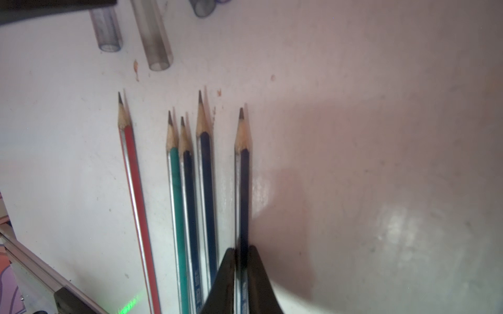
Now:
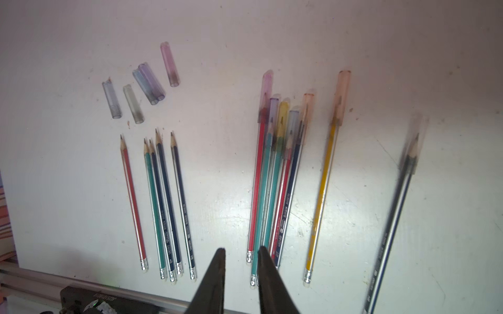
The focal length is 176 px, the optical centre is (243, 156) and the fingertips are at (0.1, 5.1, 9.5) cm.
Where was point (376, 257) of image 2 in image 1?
out of view
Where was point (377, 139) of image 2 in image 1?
out of view
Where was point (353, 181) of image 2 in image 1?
out of view
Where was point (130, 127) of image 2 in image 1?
[140, 78]
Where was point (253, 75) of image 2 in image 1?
out of view
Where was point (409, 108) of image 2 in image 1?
out of view
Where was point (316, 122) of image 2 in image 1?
out of view
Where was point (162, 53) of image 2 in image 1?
out of view
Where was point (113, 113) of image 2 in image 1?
[100, 37]
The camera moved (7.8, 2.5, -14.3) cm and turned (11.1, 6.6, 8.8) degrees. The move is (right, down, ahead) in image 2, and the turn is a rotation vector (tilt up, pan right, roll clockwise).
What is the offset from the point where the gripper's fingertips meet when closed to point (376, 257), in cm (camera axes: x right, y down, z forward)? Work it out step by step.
Match in image 1: out of view, so can't triangulate
Depth by eye ≈ 17.5 cm
Right of the camera ≈ 13.3 cm
Down from the camera ≈ 9.4 cm
From the fingertips = (right, down, depth) − fingertips = (13.3, 9.4, 17.5) − (0.1, 5.1, 9.5) = (13.2, 4.3, 8.0) cm
If I closed now, would that point be between the fingertips? no
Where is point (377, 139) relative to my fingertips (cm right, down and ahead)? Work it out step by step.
Match in image 1: out of view, so can't triangulate
Depth by eye ≈ 16.7 cm
Right of the camera = (x − centre x) × depth ÷ focal length = (377 − 243) × 16.7 ÷ 176 = 12.7 cm
Down from the camera = (y − centre y) × depth ÷ focal length = (139 − 156) × 16.7 ÷ 176 = -1.6 cm
From the fingertips = (right, down, depth) − fingertips = (12.7, -1.6, 16.7) − (0.1, 5.1, 9.5) = (12.6, -6.7, 7.2) cm
If I closed now, would that point be between the fingertips? no
